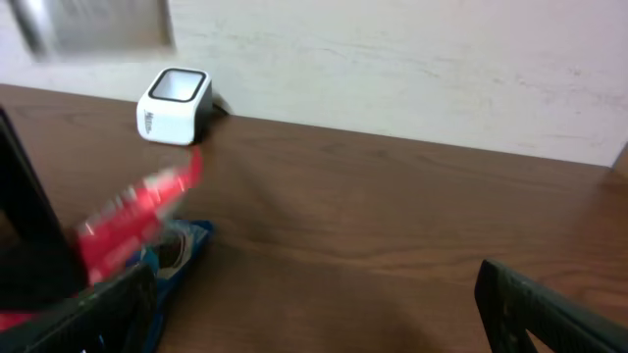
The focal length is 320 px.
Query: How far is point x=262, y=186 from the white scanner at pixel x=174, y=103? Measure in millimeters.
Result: Somewhere around 182 millimeters.
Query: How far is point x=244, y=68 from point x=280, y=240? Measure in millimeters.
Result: Somewhere around 345 millimeters.
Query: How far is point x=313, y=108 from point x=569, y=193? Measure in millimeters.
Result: Somewhere around 437 millimeters.
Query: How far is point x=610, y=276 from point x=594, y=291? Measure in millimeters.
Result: Somewhere around 46 millimeters.
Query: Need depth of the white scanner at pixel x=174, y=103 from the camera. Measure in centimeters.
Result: About 46 centimeters from the camera.
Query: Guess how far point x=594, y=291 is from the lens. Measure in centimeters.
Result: The camera is 32 centimeters from point x=594, y=291.
